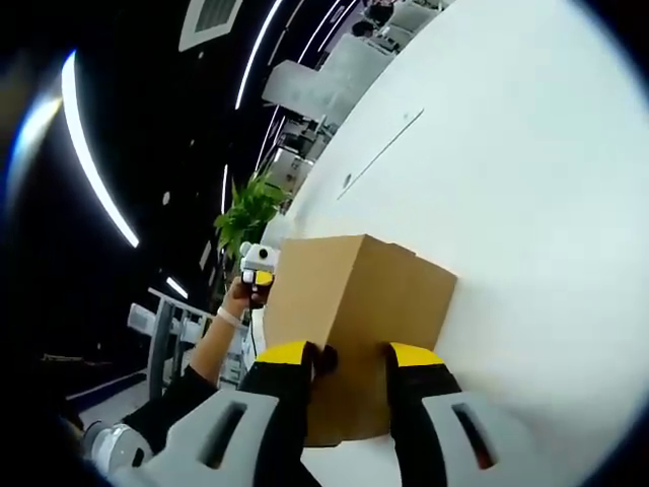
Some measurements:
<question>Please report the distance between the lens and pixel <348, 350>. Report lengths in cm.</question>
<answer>Its depth is about 11 cm.</answer>
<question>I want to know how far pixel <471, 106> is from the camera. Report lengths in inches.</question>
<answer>The depth is 7 in.</answer>
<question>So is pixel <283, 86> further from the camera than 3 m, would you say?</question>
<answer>yes</answer>
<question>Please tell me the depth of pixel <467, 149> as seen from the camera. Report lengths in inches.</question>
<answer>7 in or so.</answer>
